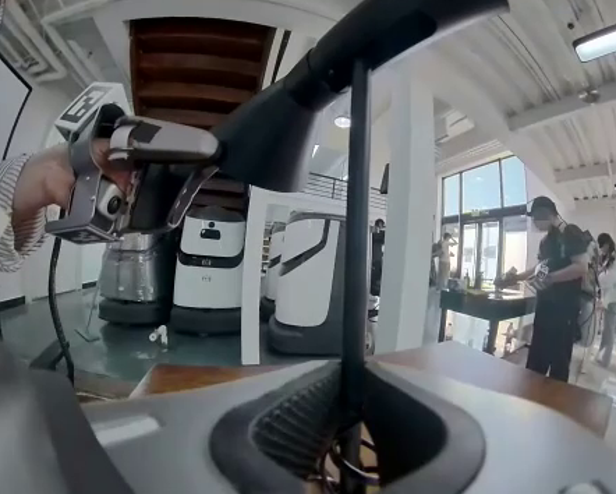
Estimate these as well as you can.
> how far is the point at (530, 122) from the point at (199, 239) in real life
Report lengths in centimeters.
roughly 355.1 centimeters
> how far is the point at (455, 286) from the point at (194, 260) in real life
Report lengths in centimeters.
roughly 210.3 centimeters
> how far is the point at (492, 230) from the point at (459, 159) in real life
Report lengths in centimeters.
roughly 275.1 centimeters
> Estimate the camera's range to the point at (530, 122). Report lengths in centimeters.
It's roughly 133.1 centimeters from the lens.
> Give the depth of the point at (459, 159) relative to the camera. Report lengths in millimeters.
It's 5826 millimeters away.
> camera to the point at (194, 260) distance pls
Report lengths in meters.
That's 1.710 meters.
